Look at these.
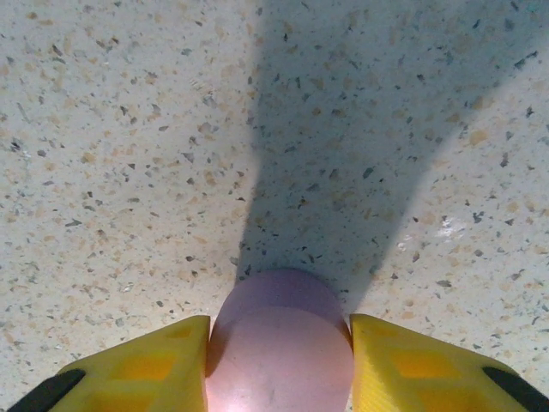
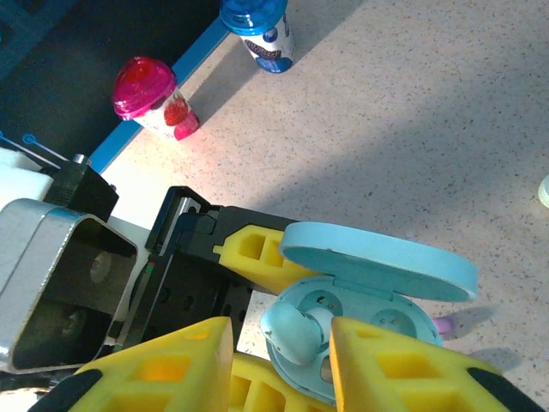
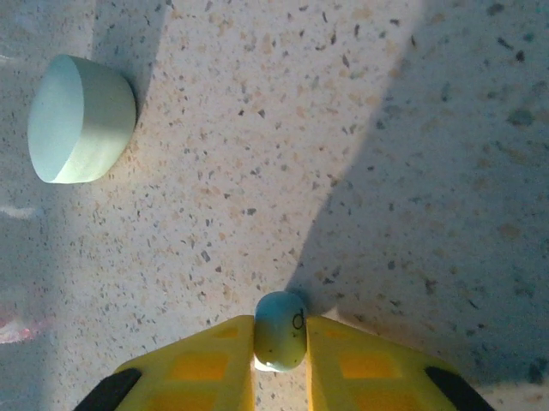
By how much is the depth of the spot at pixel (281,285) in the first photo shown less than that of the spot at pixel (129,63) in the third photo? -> 5.0 centimetres
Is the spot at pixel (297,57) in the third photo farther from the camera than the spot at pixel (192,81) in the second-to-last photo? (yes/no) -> No
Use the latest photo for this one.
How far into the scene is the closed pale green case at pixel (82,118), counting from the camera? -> 12.3 centimetres
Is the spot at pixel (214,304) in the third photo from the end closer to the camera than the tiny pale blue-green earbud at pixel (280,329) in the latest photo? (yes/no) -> No
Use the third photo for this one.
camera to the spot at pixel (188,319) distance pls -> 13.3 centimetres
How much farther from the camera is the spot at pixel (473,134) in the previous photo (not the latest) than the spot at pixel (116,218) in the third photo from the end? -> 27.4 centimetres
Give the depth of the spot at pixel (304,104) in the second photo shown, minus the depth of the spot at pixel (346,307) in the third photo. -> 38.5 centimetres
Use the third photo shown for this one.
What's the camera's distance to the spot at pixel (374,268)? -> 8.7 centimetres
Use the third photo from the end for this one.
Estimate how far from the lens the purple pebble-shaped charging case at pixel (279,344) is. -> 8.3 centimetres
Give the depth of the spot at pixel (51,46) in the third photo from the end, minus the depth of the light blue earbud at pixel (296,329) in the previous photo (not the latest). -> -2.5 centimetres
